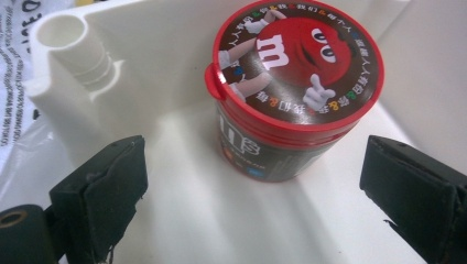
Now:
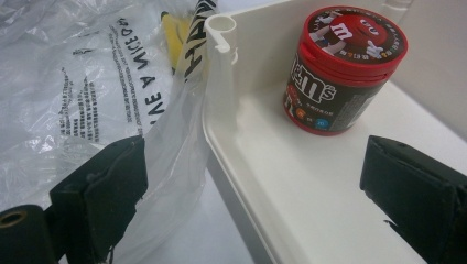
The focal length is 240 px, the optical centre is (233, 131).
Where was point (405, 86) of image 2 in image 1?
[395, 109]
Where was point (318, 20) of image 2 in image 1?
[243, 25]
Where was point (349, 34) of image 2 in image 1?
[284, 60]
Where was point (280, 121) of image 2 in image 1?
[208, 155]
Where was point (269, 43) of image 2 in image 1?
[182, 50]
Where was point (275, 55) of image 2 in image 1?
[200, 64]
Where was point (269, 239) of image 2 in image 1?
out of view
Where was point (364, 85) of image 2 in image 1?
[299, 148]
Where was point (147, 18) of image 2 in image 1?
out of view
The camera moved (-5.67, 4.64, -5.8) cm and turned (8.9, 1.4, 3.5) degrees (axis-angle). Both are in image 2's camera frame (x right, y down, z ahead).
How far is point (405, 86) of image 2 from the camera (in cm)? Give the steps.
In image 1: (395, 109)
Lens distortion: small
Corrected for the turn = (395, 109) rotated by (-8.9, -1.4, -3.5) degrees = (385, 137)
Disparity in y = 137 - 86 = 51 px
Pixels from centre = 137 - 131 = 6 px
Depth = (focal length · move down - pixels from centre · move ahead) / disparity = (240 · 4.64 - 6 · (-5.8)) / 51 = (1113.6 - (-34.8)) / 51 = 1148.4 / 51 = 22.5 cm
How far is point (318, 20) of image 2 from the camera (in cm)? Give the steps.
In image 1: (243, 25)
Lens distortion: small
Corrected for the turn = (243, 25) rotated by (-8.9, -1.4, -3.5) degrees = (232, 67)
Disparity in x = 232 - 318 = -86 px
Pixels from centre = 232 - 233 = -1 px
Depth = (focal length · move right - pixels from centre · move ahead) / disparity = (240 · (-5.67) - (-1) · (-5.8)) / (-86) = (-1360.8 - 5.8) / (-86) = -1366.6 / (-86) = 15.9 cm
